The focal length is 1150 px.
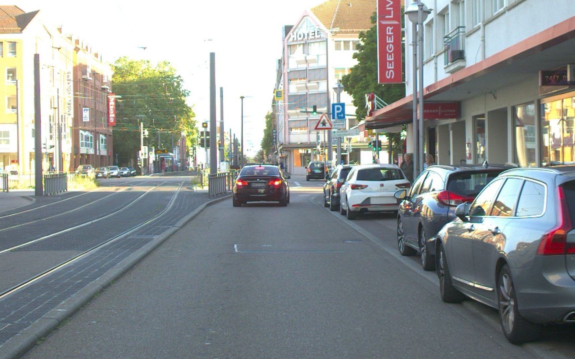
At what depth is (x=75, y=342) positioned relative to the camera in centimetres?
982

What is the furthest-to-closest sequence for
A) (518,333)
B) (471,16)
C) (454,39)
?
(454,39) → (471,16) → (518,333)

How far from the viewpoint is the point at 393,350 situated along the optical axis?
31.5 ft

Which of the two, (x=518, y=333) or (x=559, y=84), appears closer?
(x=518, y=333)

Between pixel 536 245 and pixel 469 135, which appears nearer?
pixel 536 245

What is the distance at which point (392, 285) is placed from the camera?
577 inches

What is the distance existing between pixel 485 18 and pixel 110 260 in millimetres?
21021

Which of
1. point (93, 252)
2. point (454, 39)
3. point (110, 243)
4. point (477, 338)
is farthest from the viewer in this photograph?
point (454, 39)

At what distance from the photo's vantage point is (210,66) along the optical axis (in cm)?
5301

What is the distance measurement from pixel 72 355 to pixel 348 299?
4581 mm

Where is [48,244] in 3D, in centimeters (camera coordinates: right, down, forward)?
(-433, 118, 2074)

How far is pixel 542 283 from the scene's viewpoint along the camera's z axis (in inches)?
350

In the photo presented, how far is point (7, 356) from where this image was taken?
340 inches

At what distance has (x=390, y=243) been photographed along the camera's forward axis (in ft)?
71.0

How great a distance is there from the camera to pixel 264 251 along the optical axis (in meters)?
20.0

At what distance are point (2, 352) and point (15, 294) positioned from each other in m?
4.19

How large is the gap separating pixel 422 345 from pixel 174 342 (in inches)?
83.8

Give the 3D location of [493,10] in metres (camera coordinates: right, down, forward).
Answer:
(5.85, -4.77, 32.69)

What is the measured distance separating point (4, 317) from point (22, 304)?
96 cm

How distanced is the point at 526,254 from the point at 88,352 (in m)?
3.58

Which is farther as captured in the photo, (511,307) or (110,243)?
(110,243)

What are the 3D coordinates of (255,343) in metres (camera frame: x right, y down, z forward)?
(-0.28, 1.40, 9.91)

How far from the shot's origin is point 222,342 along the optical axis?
32.2 ft
